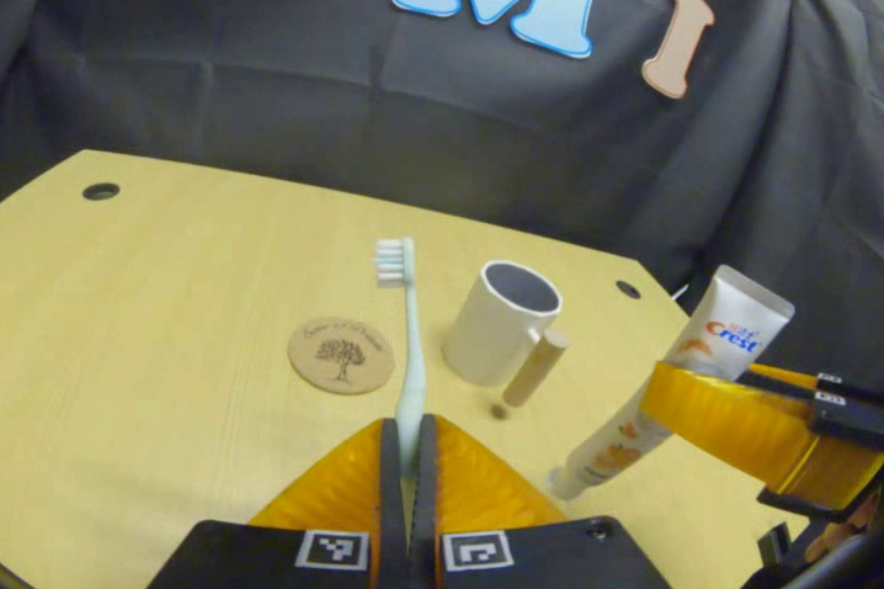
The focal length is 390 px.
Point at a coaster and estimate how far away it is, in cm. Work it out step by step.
Position in the image: (340, 353)
Endpoints: (289, 356), (392, 356)
Size in pixels = 392 - 289 = 103 px
Real size: about 9.4 cm
Depth = focal length * real size / size in pixels = 390 * 9.4 / 103 = 35.6 cm
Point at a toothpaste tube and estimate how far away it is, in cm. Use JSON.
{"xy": [619, 445], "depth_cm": 19.5}
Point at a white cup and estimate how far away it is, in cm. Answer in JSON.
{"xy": [510, 312], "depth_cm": 31.7}
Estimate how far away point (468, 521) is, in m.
0.08
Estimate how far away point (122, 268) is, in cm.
35.0
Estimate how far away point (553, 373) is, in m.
0.40
